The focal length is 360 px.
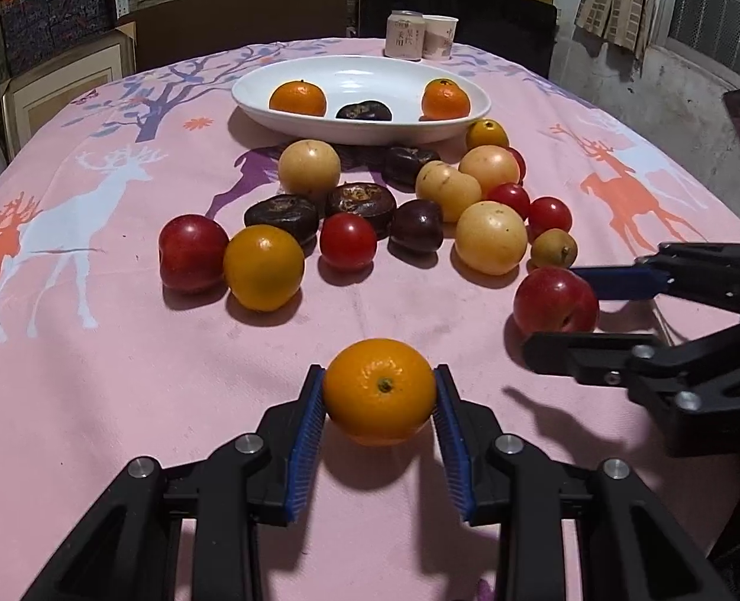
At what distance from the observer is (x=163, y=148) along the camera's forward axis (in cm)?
28.0

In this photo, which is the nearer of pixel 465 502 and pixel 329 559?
pixel 465 502

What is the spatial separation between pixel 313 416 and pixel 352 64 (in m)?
0.447

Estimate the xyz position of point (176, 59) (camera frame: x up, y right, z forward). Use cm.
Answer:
(88.7, -72.8, 99.0)

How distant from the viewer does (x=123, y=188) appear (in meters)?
0.229

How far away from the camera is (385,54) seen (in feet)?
1.731

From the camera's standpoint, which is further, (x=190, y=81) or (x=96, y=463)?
(x=190, y=81)

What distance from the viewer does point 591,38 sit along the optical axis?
113.7 cm

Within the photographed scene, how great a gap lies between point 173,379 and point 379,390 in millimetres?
97

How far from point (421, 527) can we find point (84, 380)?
157mm

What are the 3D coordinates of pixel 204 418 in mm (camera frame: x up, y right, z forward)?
(-48, -66, 130)

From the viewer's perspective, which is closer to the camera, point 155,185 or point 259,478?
point 259,478

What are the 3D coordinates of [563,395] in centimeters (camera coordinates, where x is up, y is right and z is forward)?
(-4.3, 8.7, 14.3)

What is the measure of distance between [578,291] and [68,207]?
34.8 cm

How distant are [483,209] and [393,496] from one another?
145 mm

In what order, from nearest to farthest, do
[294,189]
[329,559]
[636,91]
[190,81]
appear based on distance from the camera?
[329,559], [294,189], [190,81], [636,91]

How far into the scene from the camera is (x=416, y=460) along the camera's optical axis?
125 mm

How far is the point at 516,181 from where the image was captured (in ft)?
0.751

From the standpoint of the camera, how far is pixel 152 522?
2.09 inches

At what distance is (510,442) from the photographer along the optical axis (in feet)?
0.250

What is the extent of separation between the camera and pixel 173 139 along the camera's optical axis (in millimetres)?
291

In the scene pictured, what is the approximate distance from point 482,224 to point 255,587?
0.578 ft

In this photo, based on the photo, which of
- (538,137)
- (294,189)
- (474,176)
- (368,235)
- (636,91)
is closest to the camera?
(368,235)
